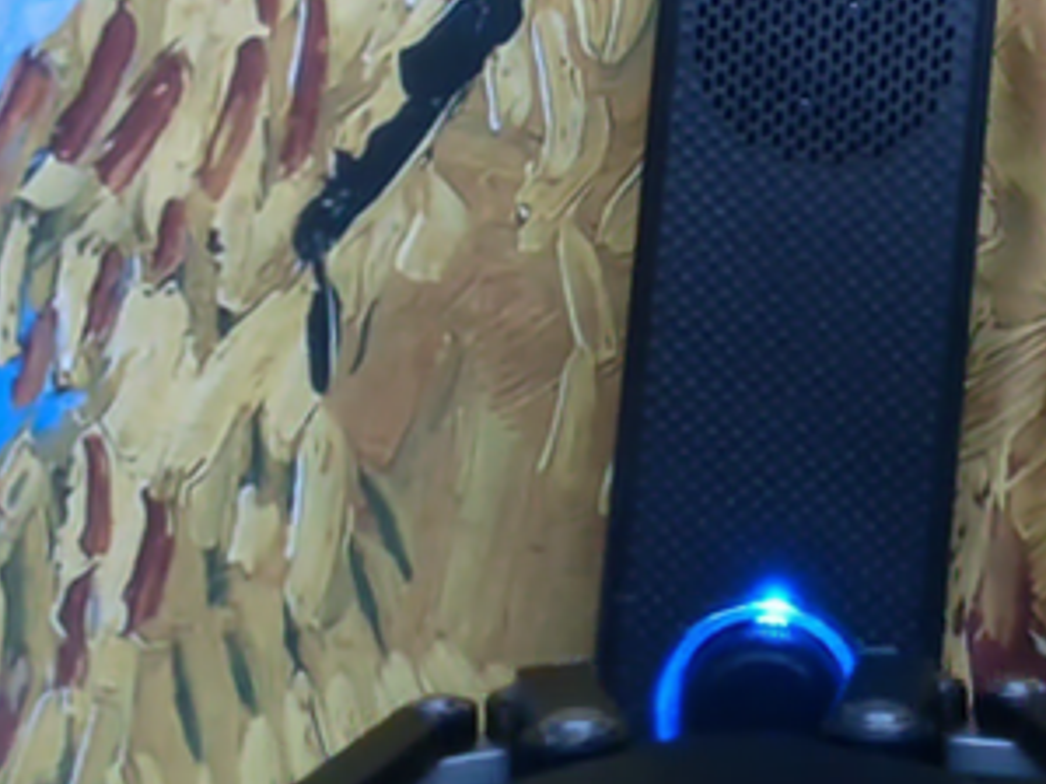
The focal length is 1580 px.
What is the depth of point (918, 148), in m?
0.27
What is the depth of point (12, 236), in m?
0.31
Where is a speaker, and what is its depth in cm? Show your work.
Position in the image: (781, 523)
Edges: (638, 256), (969, 284)
Size in the image = √((969 − 638)² + (284 − 256)²) = 332 px
Actual size ≈ 5.7 cm
Depth = focal length × actual size / size in the image = 1580 × 5.7 / 332 = 27.1 cm
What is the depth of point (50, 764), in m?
0.30
